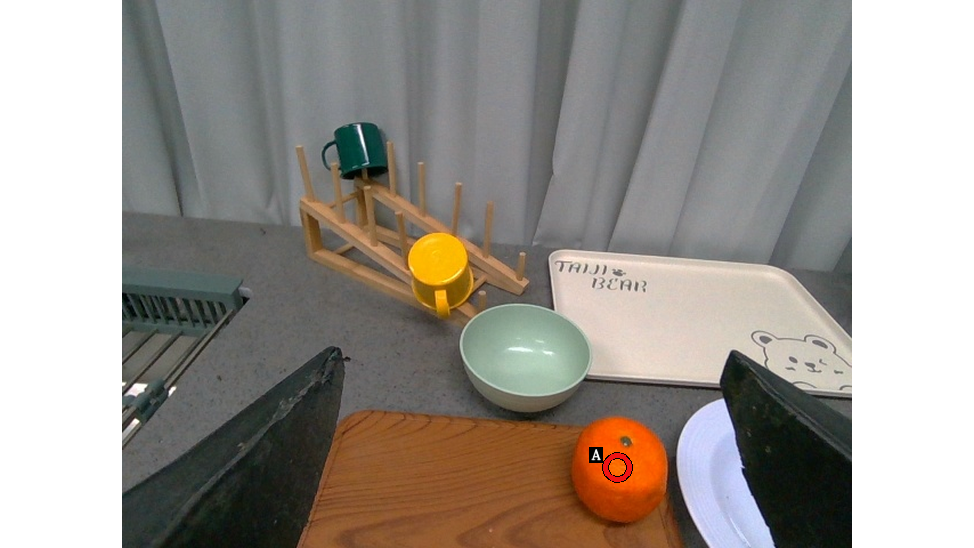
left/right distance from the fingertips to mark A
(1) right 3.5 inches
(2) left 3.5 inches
(1) right 3.5 inches
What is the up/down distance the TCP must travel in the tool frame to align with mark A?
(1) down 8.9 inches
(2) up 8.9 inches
(1) down 8.9 inches
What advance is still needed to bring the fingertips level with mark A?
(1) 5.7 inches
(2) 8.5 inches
(1) 5.7 inches
